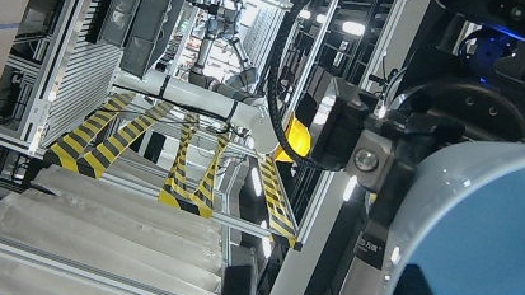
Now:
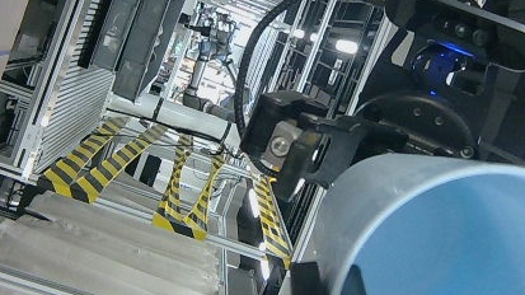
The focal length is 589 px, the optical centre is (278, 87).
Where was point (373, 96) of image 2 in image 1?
moved
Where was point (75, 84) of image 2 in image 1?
[83, 59]
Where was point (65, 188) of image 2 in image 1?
[71, 163]
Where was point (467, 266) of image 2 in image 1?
out of view
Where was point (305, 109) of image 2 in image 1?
moved
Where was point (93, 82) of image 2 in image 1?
[100, 57]
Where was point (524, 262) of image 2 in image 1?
out of view
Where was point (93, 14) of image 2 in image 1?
out of view
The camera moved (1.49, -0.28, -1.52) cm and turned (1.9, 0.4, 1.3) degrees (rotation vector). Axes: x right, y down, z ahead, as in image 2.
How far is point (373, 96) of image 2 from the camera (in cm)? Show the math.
Same point in image 1: it moved, so can't triangulate
Estimated depth ~ 31.3 cm
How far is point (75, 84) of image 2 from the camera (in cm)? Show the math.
Same point in image 1: (83, 59)
Lens distortion: small
Corrected for the turn = (83, 59) rotated by (-1.9, -0.4, -1.3) degrees = (78, 83)
Disparity in x = 78 - 75 = 3 px, too small to triangulate
Estimated depth ~ 205.0 cm
